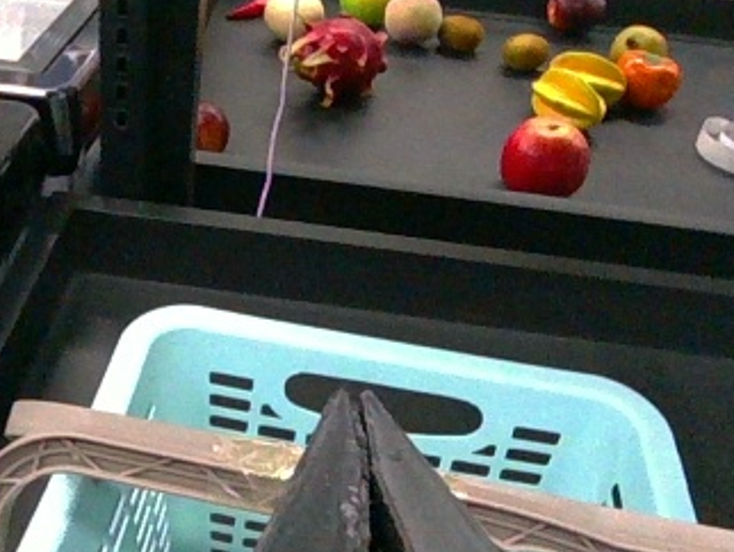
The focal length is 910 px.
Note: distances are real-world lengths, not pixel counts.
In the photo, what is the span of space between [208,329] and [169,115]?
0.358 meters

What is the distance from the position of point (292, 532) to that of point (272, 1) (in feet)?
4.223

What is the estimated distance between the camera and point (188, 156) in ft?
2.738

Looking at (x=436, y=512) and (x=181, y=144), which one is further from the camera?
(x=181, y=144)

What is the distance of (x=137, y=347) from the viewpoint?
1.540ft

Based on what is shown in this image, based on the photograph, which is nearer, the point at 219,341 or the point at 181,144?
the point at 219,341

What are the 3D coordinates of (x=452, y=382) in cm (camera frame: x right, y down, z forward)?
(4.5, 5.7, 50.0)

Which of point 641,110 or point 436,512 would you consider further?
point 641,110

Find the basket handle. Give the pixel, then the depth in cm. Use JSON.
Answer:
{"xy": [190, 452], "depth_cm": 26.6}

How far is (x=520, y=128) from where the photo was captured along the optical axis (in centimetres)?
103.7

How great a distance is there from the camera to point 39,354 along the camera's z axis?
2.369 feet

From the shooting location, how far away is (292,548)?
7.3cm

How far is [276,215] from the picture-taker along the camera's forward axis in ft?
2.990

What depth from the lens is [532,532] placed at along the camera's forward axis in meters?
0.268

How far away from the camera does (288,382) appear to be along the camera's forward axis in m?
0.533

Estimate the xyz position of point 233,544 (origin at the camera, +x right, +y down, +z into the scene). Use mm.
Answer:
(-85, 170, 577)

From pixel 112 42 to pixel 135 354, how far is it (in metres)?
0.360

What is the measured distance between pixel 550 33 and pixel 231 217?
83.3 centimetres
